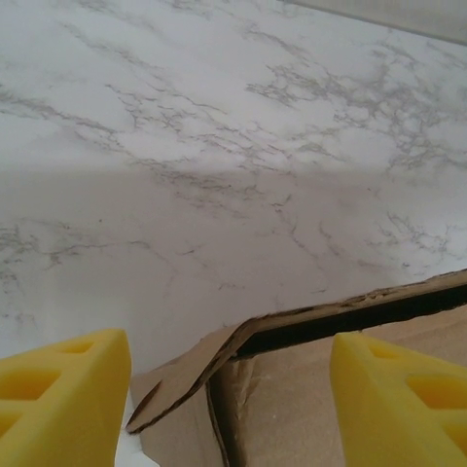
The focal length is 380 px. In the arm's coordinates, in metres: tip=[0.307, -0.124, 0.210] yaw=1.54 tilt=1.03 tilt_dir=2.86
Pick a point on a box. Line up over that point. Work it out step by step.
Box: at (245, 399)
Spot straight below the gripper: (122, 394)
Offset right in the image ≈ 0.028 m
Offset up in the image ≈ -0.008 m
Image right, in the arm's axes = (cos(yaw), sin(yaw)) = (cos(1.54), sin(1.54)) = (0.031, 1.000)
Image up, in the arm's axes = (-sin(yaw), cos(yaw)) = (-1.000, 0.031)
Move = offset right × image right + offset up × image up = 0.028 × (0.031, 1.000) + (-0.008) × (-1.000, 0.031) = (0.009, 0.028) m
Target = tip + move = (0.307, -0.124) + (0.009, 0.028) = (0.316, -0.096) m
Length of the move = √(0.009² + 0.028²) = 0.029 m
Lined up to begin with (within 0.02 m)? 0.029 ≥ 0.02, so no
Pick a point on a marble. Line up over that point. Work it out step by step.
Marble: at (169, 170)
Spot straight below the gripper: (122, 394)
Offset right in the image ≈ 0.017 m
Offset up in the image ≈ 0.190 m
Image right, in the arm's axes = (cos(yaw), sin(yaw)) = (cos(1.54), sin(1.54)) = (0.031, 1.000)
Image up, in the arm's axes = (-sin(yaw), cos(yaw)) = (-1.000, 0.031)
Move = offset right × image right + offset up × image up = 0.017 × (0.031, 1.000) + 0.190 × (-1.000, 0.031) = (-0.189, 0.023) m
Target = tip + move = (0.307, -0.124) + (-0.189, 0.023) = (0.118, -0.101) m
Length of the move = √((-0.189)² + 0.023²) = 0.190 m
Lined up to begin with (within 0.02 m)? 0.190 ≥ 0.02, so no
